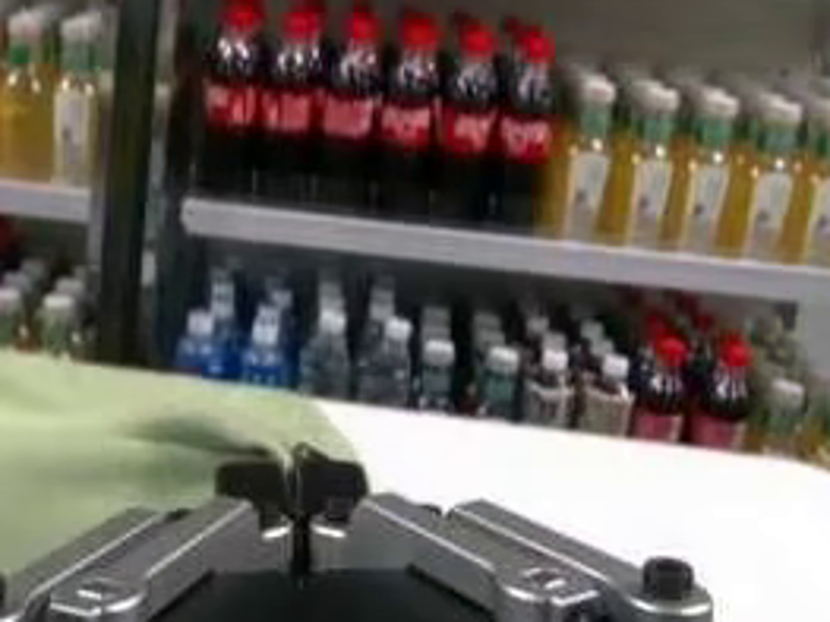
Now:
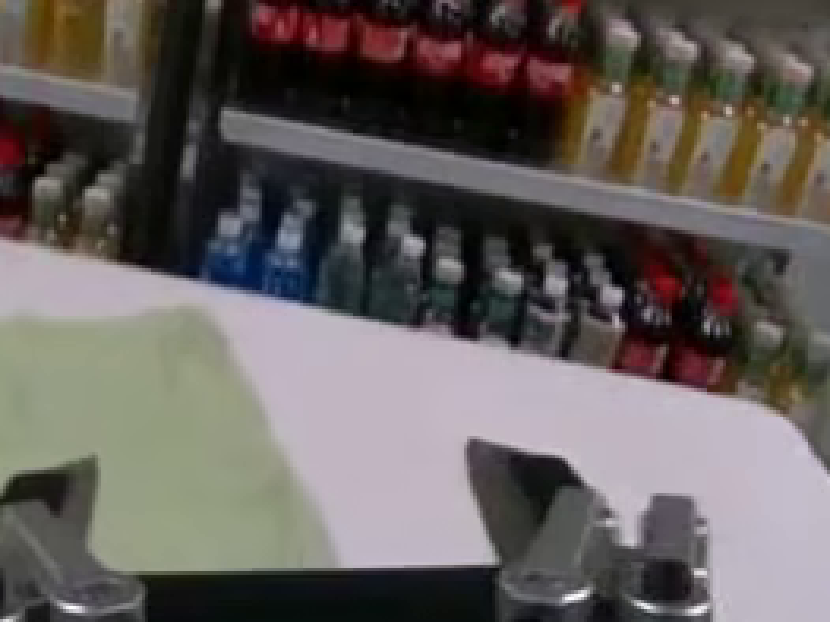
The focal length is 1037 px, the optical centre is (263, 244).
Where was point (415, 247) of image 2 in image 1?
[400, 331]
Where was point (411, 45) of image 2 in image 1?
[377, 117]
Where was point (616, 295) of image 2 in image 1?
[621, 364]
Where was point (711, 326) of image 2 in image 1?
[726, 389]
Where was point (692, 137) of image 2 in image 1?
[683, 189]
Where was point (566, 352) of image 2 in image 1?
[575, 425]
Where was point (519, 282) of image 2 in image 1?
[515, 359]
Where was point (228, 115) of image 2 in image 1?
[190, 206]
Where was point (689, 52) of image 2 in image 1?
[669, 100]
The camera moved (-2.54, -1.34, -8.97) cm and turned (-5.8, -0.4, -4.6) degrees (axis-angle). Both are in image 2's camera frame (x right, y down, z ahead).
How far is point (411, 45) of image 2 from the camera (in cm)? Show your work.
Match in image 1: (377, 117)
Lens distortion: small
Without the rotation = (377, 117) rotated by (5.8, 0.4, 4.6) degrees = (401, 19)
Disparity in y = 19 - 45 = -26 px
Pixels from centre = 19 - 244 = -225 px
Depth = (focal length × move down - pixels from centre × move ahead) / disparity = (1037 × (-1.34) - (-225) × (-8.97)) / (-26) = (-1389.58 - 2018.25) / (-26) = -3407.83 / (-26) = 131.1 cm
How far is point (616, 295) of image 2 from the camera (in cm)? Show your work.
Match in image 1: (621, 364)
Lens distortion: small
Without the rotation = (621, 364) rotated by (5.8, 0.4, 4.6) degrees = (620, 287)
Disparity in y = 287 - 295 = -8 px, too small to triangulate
Estimated depth ≈ 138.8 cm
